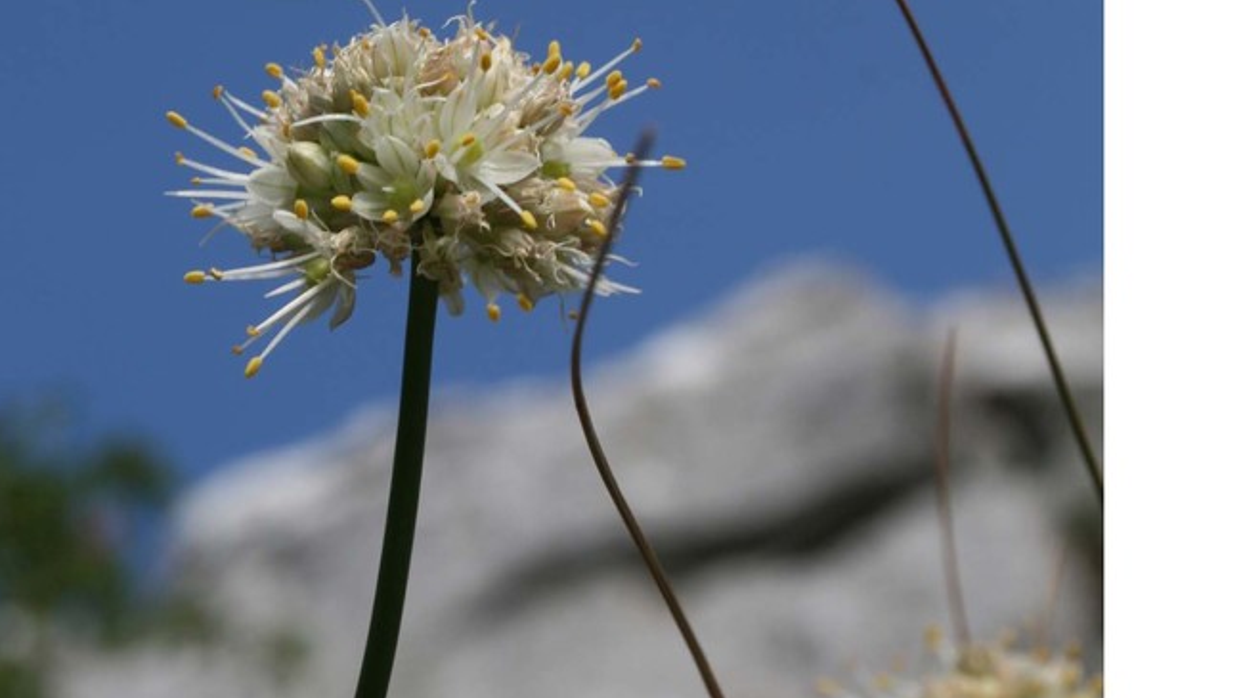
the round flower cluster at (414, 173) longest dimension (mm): 38
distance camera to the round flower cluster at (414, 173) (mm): 253
